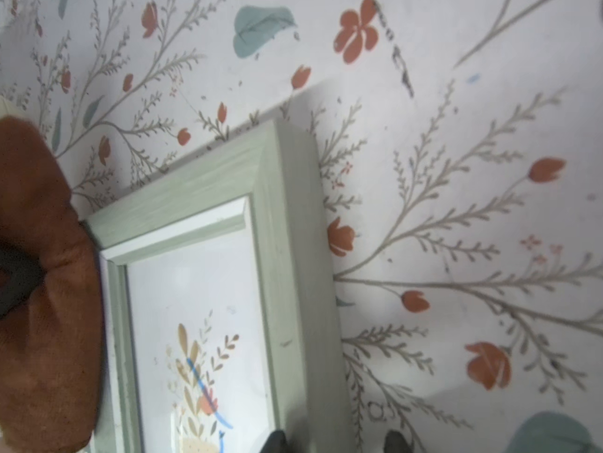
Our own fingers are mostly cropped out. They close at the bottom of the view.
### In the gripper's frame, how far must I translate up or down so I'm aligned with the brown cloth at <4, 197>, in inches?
2.2in up

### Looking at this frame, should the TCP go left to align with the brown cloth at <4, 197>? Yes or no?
Yes

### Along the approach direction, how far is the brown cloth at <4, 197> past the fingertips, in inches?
2.7in

